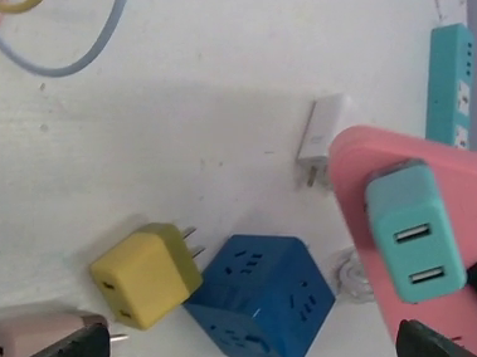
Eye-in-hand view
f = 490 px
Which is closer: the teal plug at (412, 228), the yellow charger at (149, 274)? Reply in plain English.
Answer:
The teal plug is the nearer one.
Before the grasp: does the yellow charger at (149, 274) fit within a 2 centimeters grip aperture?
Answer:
no
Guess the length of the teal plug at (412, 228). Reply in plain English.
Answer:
Maybe 5 centimeters.
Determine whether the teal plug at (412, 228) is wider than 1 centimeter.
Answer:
yes
